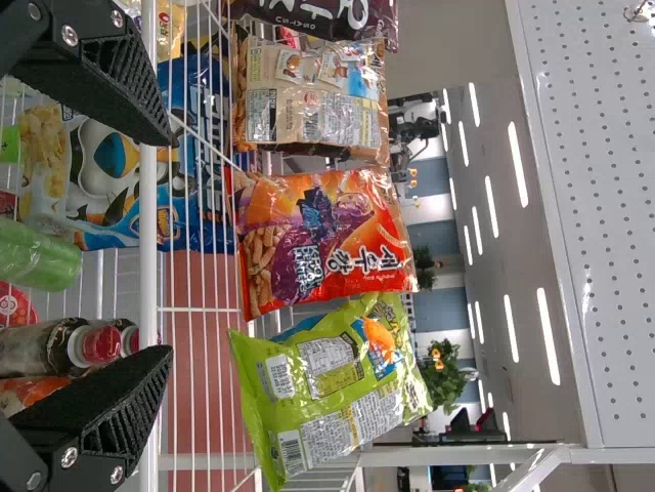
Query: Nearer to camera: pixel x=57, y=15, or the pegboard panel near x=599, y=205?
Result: Pixel x=57, y=15
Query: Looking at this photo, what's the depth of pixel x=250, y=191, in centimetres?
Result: About 45.1 cm
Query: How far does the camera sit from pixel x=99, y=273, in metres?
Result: About 0.583 m
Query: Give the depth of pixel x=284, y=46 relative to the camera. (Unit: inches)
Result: About 18.7 in
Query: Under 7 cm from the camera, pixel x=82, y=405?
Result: Nope
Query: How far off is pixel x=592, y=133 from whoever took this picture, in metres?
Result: About 0.454 m
